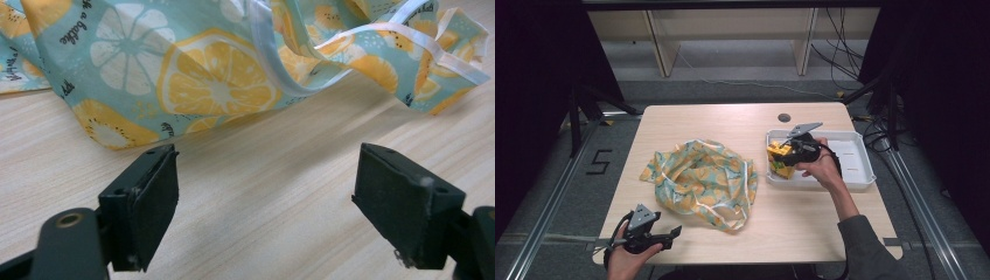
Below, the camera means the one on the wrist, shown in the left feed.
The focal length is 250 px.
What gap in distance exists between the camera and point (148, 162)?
0.08 m

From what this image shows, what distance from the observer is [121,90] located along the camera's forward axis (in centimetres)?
11.3

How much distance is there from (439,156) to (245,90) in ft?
0.45

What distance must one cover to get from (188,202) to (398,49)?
0.14m

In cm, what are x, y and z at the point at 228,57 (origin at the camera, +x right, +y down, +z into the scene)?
(-0.7, -3.1, 9.6)

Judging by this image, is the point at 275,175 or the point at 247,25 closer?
the point at 247,25

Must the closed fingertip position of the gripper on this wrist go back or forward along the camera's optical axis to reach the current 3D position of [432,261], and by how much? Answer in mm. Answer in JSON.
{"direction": "back", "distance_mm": 45}

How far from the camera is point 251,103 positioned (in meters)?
0.11

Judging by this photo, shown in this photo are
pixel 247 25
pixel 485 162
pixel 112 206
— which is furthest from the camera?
pixel 485 162

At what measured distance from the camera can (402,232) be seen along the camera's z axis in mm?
74

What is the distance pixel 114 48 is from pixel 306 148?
4.49 inches

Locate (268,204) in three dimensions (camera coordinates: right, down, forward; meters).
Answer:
(0.012, 0.035, 0.136)

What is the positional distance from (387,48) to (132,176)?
0.13 m

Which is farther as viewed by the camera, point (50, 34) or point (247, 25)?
point (50, 34)

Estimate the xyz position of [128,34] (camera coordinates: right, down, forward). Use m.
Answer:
(-0.048, -0.043, 0.102)

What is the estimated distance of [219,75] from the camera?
0.327ft

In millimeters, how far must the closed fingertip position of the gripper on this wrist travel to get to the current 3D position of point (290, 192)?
37

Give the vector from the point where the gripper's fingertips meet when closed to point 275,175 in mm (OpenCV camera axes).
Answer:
(7, 13, 32)

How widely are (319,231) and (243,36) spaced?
10.1cm

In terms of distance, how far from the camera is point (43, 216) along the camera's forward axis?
0.412ft

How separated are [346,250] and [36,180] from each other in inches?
6.55

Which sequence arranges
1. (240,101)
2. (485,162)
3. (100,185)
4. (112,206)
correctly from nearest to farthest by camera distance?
(112,206), (240,101), (100,185), (485,162)

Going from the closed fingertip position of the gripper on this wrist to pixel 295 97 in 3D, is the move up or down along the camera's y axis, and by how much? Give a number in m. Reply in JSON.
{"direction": "up", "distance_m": 0.026}

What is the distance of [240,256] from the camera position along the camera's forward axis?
12.2 centimetres

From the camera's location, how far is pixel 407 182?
7.1cm

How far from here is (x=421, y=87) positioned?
0.16 m

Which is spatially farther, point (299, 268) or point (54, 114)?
point (54, 114)
